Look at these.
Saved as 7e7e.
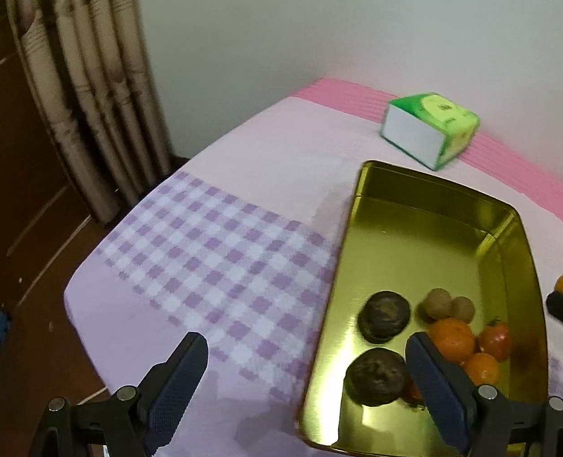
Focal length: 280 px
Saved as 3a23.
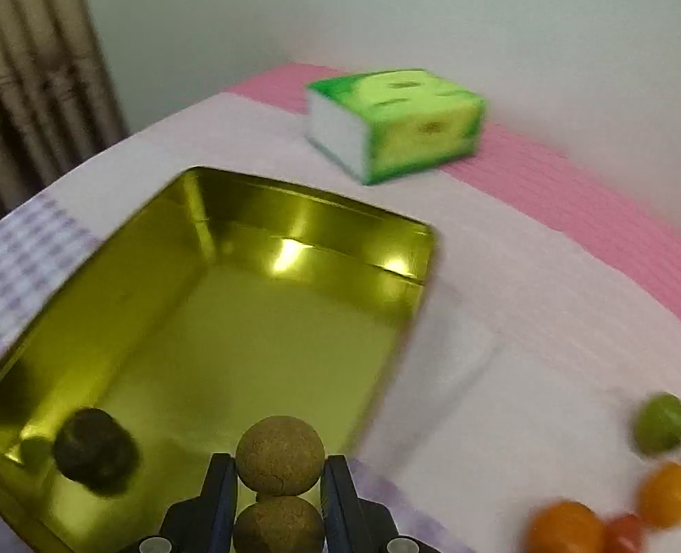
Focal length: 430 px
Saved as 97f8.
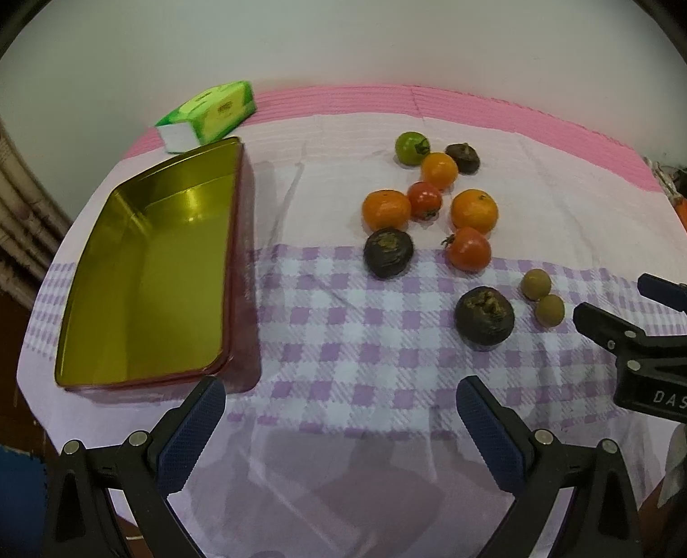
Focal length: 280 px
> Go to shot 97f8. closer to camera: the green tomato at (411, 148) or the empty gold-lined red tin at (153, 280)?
The empty gold-lined red tin.
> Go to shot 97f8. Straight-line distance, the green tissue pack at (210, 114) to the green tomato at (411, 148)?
Around 27.6 centimeters.
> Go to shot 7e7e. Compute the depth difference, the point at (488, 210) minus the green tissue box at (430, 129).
Around -6.5 centimeters.
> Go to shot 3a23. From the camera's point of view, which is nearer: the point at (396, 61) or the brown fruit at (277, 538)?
The brown fruit at (277, 538).
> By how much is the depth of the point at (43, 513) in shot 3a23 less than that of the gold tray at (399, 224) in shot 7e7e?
10.3 centimeters.
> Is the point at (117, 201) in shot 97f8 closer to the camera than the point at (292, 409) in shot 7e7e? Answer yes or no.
No.
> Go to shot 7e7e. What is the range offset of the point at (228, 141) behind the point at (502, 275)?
Around 14.6 centimeters.
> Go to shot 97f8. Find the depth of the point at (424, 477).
Around 12.7 centimeters.
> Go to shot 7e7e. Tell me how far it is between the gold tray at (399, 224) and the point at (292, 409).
Around 19.5 centimeters.
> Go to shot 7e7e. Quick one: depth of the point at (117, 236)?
Around 26.2 centimeters.
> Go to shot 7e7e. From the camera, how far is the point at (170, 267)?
Around 23.6 centimeters.
